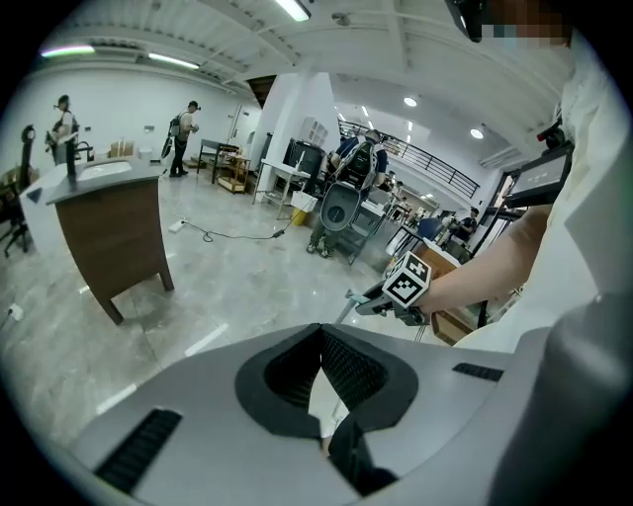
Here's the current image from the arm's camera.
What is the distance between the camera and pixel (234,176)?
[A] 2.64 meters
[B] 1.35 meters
A

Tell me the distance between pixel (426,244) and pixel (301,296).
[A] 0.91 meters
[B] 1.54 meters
B

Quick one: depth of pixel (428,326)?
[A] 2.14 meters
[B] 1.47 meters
B

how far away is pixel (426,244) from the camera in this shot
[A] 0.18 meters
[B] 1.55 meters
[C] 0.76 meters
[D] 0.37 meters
B

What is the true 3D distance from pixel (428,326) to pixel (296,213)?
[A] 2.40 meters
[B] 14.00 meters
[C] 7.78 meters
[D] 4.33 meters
A

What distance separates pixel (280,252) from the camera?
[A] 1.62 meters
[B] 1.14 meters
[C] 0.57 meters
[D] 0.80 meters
A

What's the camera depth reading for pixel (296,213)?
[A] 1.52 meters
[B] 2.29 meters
B

